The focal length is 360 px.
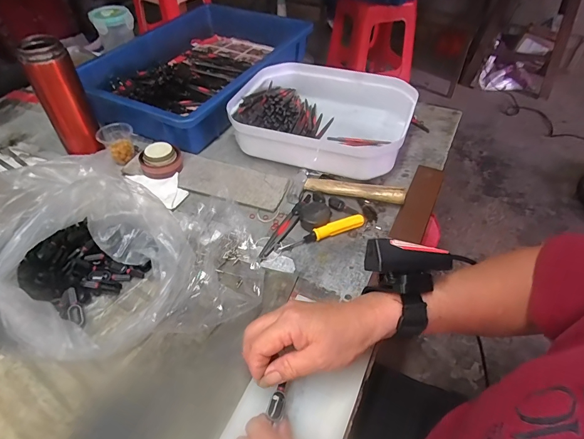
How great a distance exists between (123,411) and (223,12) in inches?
32.96

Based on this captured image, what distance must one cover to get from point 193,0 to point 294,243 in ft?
6.928

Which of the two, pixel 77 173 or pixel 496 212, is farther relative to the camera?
pixel 496 212

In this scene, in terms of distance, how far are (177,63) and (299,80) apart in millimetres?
313

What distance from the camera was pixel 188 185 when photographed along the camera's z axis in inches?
20.91

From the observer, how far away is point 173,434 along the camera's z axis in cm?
31.6

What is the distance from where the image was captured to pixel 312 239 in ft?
1.509

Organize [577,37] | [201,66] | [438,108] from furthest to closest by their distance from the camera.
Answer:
[577,37] > [201,66] > [438,108]

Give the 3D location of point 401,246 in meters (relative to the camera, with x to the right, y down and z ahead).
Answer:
(0.094, 0.023, 0.314)

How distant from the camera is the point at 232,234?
0.463m

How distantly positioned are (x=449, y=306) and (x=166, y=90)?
583 mm

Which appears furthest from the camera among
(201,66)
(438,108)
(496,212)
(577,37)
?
(577,37)

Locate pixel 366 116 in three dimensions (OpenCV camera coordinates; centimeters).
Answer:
(13.3, -18.3, 64.5)

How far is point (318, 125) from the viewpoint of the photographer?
638mm

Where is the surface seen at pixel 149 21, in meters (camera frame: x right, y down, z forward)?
(-0.814, -1.129, 2.080)

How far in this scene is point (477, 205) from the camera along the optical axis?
55.37 inches

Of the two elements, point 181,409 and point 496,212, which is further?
point 496,212

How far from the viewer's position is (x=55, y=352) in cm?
32.8

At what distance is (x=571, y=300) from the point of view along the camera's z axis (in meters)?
0.257

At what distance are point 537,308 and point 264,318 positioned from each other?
22.3cm

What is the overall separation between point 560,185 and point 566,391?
5.458ft

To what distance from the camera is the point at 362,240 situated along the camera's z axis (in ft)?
1.506

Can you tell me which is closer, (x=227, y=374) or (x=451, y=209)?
(x=227, y=374)
